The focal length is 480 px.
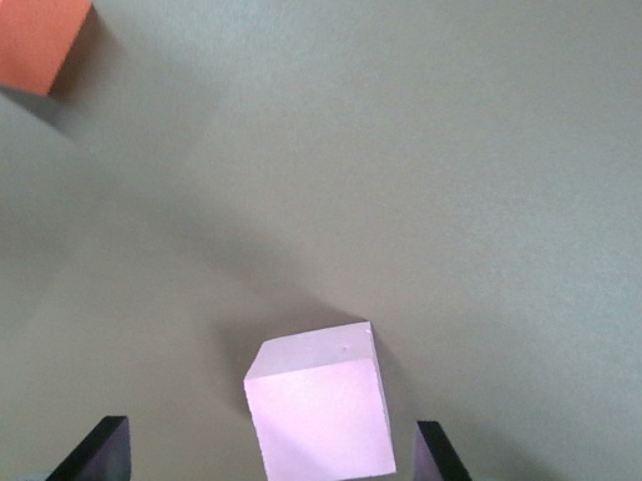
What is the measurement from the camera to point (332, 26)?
26.0 centimetres

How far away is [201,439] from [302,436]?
0.10m

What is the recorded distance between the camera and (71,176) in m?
0.28

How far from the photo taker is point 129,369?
11.52 inches

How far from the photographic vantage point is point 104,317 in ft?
0.95

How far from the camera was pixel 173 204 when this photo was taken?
0.911 feet

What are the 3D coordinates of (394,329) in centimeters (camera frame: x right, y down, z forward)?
(4.2, 5.1, 27.7)

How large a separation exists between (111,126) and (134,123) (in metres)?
0.01

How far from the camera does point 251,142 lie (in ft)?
0.89

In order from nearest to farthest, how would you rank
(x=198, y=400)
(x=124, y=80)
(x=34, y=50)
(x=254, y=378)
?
(x=254, y=378)
(x=34, y=50)
(x=124, y=80)
(x=198, y=400)

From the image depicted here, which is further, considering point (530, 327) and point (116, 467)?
point (530, 327)

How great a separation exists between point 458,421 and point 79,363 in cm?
23.5

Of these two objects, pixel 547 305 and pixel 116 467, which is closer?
pixel 116 467

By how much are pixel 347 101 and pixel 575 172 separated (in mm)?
126

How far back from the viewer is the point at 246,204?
0.28m

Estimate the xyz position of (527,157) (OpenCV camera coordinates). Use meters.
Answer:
(0.109, -0.044, 0.260)

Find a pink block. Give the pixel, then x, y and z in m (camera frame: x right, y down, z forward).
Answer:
[319,406], at (-0.001, 0.078, 0.222)

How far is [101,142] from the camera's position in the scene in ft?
0.91
